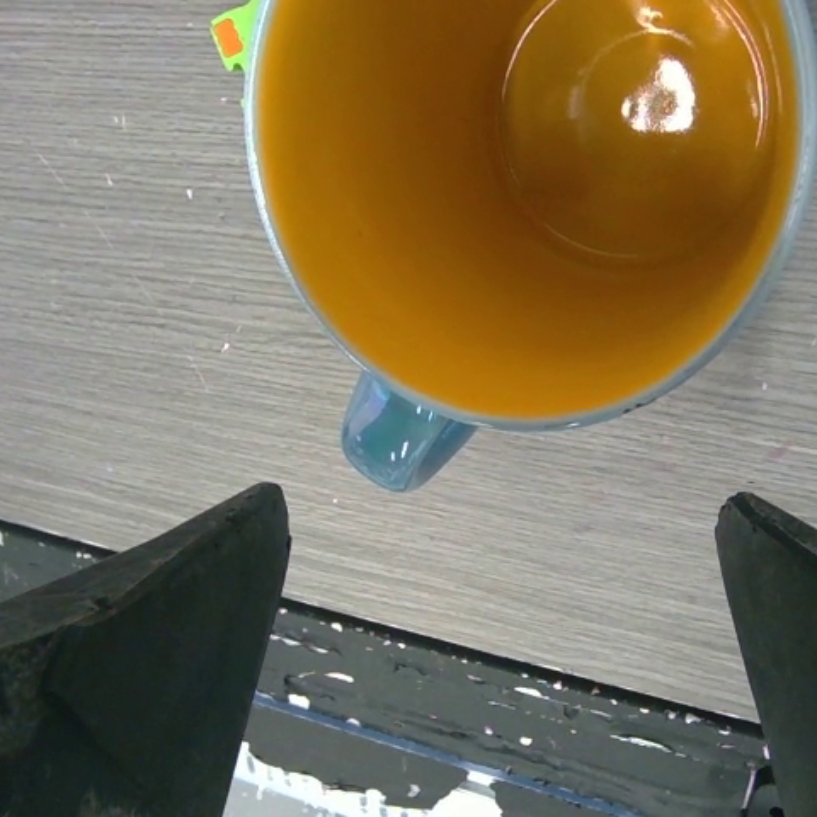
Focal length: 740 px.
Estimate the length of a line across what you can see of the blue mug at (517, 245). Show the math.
Real size: about 7.9 cm
Endpoints: (273, 245), (790, 245)
Size in the image = 790 - 273 = 517 px
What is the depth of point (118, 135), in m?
0.26
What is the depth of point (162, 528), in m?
0.34
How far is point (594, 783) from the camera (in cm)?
31.4
